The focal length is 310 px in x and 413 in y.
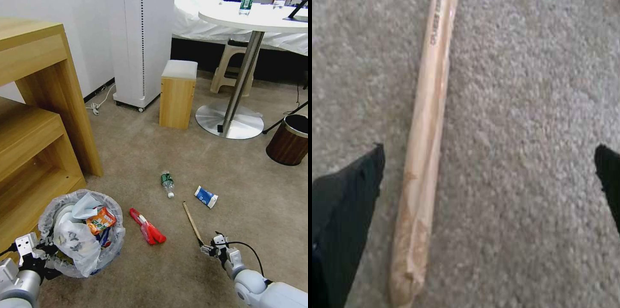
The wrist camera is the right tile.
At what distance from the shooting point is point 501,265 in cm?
14.5

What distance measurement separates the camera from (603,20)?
8.95 inches

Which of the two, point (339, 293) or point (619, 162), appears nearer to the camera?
point (339, 293)

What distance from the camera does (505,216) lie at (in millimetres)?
155

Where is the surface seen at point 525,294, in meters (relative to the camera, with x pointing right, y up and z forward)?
(0.027, -0.048, 0.142)

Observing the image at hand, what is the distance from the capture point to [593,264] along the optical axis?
153 millimetres

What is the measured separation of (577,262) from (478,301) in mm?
52

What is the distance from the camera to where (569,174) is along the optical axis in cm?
17.1

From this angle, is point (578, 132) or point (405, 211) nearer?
point (405, 211)

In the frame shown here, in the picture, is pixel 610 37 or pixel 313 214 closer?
pixel 313 214

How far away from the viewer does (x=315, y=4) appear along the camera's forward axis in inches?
7.53

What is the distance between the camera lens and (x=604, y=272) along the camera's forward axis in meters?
0.152

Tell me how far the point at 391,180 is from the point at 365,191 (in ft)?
0.121

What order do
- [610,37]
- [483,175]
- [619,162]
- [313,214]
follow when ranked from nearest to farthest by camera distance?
[313,214], [619,162], [483,175], [610,37]

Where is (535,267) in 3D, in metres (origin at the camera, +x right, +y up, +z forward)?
(0.033, -0.040, 0.148)

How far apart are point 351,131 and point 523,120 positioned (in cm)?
9.4

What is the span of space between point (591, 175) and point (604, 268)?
0.128ft

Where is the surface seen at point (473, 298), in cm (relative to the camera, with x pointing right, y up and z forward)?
(0.3, -4.8, 13.7)

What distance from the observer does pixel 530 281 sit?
0.145m

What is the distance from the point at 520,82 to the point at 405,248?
0.106 m

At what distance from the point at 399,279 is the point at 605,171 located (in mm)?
91

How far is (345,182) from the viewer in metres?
0.101

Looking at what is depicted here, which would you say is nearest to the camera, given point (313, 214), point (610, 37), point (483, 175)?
point (313, 214)
